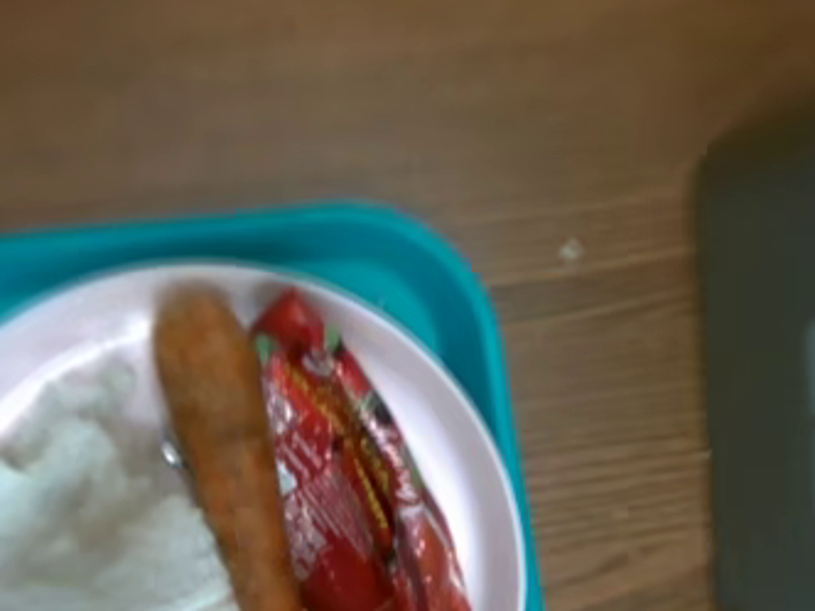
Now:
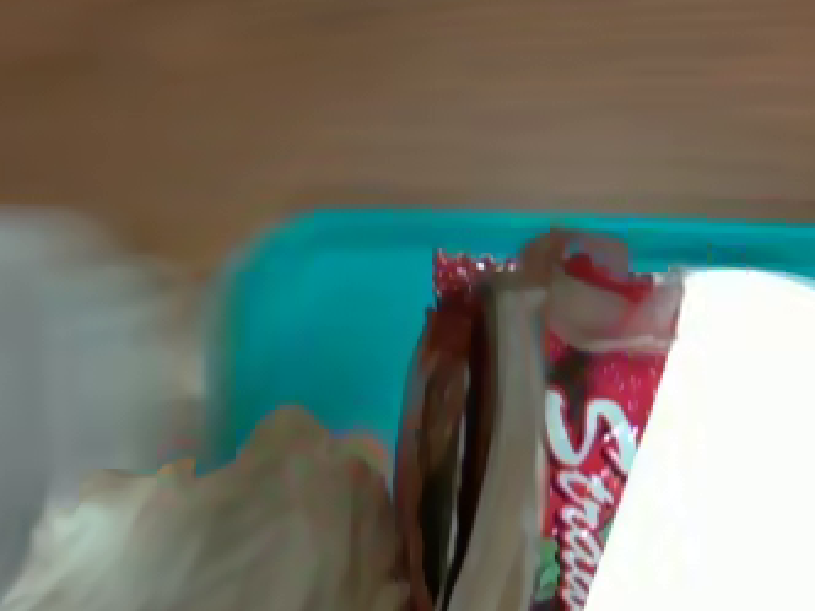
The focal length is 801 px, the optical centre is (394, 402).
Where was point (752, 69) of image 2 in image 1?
[158, 3]
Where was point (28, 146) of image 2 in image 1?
out of view
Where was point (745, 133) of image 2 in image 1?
[162, 92]
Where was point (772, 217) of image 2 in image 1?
[218, 199]
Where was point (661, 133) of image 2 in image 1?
[42, 108]
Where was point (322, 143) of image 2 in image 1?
out of view
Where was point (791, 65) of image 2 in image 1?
out of view
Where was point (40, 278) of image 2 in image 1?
out of view
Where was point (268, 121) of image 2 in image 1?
out of view
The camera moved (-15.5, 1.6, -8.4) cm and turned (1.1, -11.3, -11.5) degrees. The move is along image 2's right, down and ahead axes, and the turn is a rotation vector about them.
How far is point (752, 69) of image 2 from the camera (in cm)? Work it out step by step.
Match in image 1: (158, 3)
Lens distortion: small
Corrected for the turn = (158, 3) rotated by (-1.1, 11.3, 11.5) degrees = (401, 11)
Parallax in x = 401 - 752 = -351 px
Pixels from centre = 401 - 394 = 7 px
Depth = (focal length * move right - pixels from centre * move ahead) / parallax = (801 * (-15.5) - 7 * (-8.4)) / (-351) = (-12415.5 - (-58.8)) / (-351) = -12356.7 / (-351) = 35.2 cm
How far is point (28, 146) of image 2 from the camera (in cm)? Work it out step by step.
Match in image 1: out of view, so can't triangulate
Depth: about 34.6 cm
